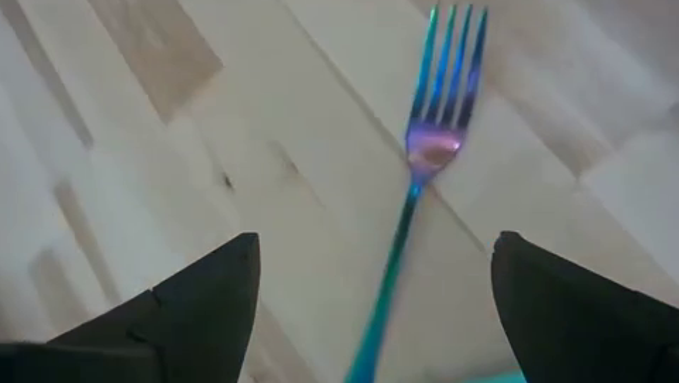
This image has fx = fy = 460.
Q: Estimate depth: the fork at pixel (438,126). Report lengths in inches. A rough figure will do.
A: 8 inches
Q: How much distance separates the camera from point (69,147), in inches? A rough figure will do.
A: 11 inches
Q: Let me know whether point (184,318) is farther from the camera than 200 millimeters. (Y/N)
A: N
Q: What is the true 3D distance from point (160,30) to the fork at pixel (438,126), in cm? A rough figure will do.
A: 16 centimeters
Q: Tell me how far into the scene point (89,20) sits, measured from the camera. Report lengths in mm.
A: 267 millimeters
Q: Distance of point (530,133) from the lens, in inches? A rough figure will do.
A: 7 inches
